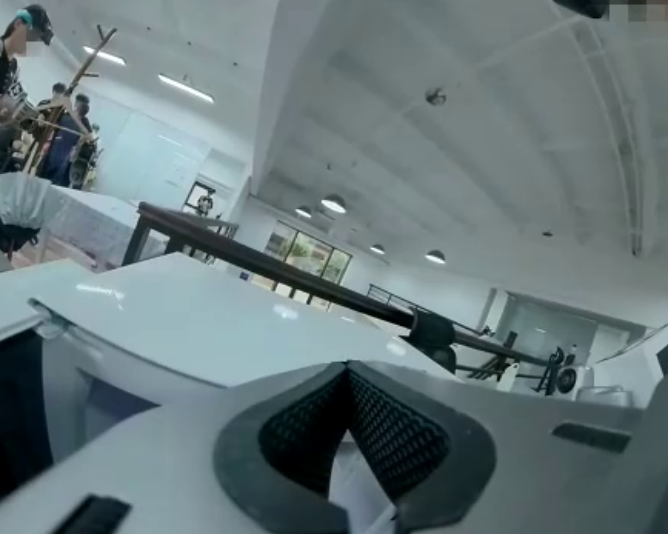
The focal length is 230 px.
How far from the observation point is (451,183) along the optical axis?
4068 millimetres

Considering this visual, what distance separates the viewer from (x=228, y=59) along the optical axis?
2.792 metres

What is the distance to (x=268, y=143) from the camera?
8.631 ft

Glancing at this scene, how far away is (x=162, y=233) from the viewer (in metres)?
0.726

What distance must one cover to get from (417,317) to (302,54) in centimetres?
172.8

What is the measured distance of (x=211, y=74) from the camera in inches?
124.28

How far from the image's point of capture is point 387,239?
6.176 meters

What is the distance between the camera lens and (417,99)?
2.536 meters

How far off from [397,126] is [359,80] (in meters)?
0.961

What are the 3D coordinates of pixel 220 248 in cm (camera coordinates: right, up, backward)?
(-42.7, 6.7, -82.7)

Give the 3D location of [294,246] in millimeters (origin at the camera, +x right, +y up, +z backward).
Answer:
(-1049, 531, -6125)

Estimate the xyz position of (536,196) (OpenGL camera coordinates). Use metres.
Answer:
(3.490, 1.183, -3.118)

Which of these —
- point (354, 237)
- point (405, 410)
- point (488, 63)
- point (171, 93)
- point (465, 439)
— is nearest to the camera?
point (465, 439)

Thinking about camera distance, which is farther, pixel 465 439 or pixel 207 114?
pixel 207 114

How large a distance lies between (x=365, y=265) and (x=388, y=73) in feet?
14.996

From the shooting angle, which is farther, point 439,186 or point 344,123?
point 439,186

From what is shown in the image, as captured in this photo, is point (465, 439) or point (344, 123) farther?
point (344, 123)

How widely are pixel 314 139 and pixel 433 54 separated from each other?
293.0cm

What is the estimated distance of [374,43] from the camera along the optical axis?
6.483 ft

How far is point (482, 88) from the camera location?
193.7cm

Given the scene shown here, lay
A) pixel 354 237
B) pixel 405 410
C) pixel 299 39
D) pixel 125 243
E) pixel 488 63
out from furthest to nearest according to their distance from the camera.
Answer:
pixel 354 237
pixel 488 63
pixel 125 243
pixel 299 39
pixel 405 410

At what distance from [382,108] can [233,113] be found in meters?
3.033

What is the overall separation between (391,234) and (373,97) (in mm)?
3809
